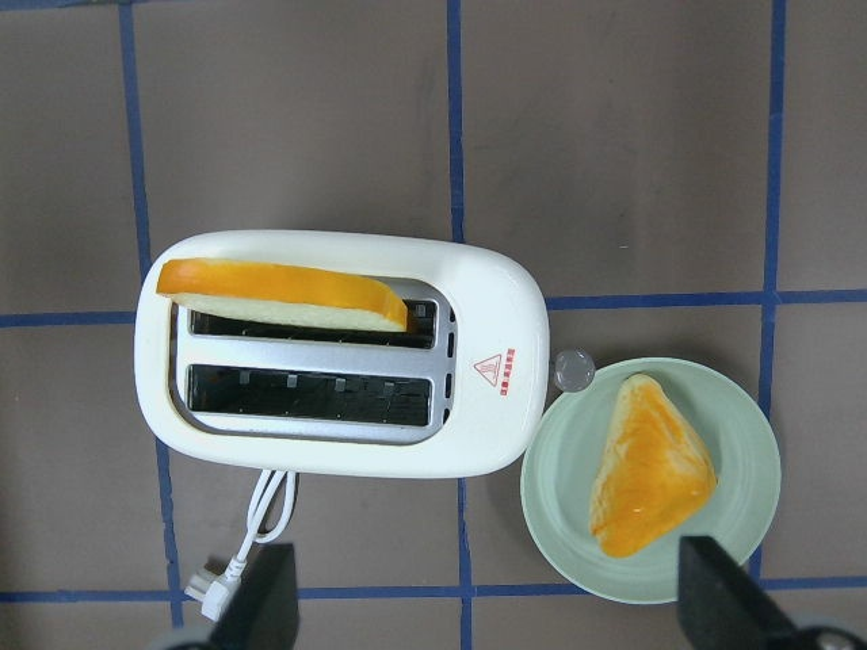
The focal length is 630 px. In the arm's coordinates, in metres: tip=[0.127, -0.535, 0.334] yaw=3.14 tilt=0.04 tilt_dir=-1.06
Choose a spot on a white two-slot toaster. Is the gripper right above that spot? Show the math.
White two-slot toaster: at (440, 400)
Where the gripper would land: (466, 409)
Offset right in the image ≈ -0.014 m
Offset up in the image ≈ 0.005 m
Image right, in the arm's axes = (cos(yaw), sin(yaw)) = (cos(3.14), sin(3.14)) = (-1.000, 0.002)
Image up, in the arm's axes = (-sin(yaw), cos(yaw)) = (-0.002, -1.000)
Move = offset right · image right + offset up · image up = -0.014 · (-1.000, 0.002) + 0.005 · (-0.002, -1.000) = (0.014, -0.005) m
Target = tip + move = (0.127, -0.535) + (0.014, -0.005) = (0.141, -0.540) m
Distance to move = √(0.014² + (-0.005)²) = 0.015 m
Lined up (within 0.02 m)? 0.015 < 0.02, so yes
